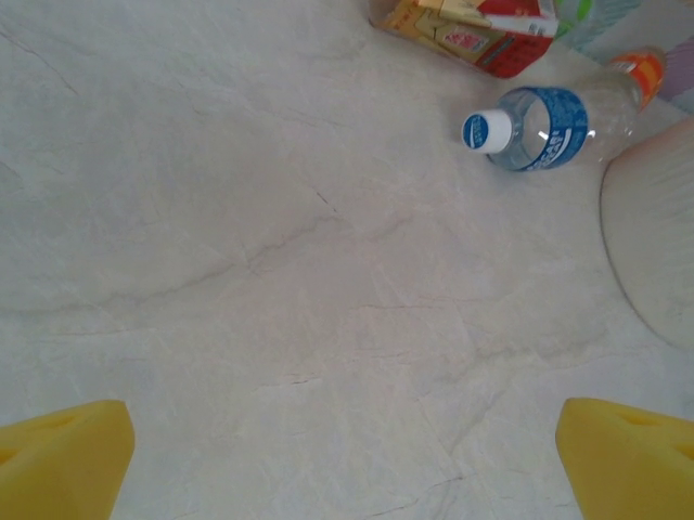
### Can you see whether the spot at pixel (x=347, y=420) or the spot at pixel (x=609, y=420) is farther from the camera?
spot at pixel (x=347, y=420)

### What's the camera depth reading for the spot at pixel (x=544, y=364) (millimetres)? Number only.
328

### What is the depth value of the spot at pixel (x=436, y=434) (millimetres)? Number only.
271

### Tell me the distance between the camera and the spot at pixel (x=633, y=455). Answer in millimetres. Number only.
71

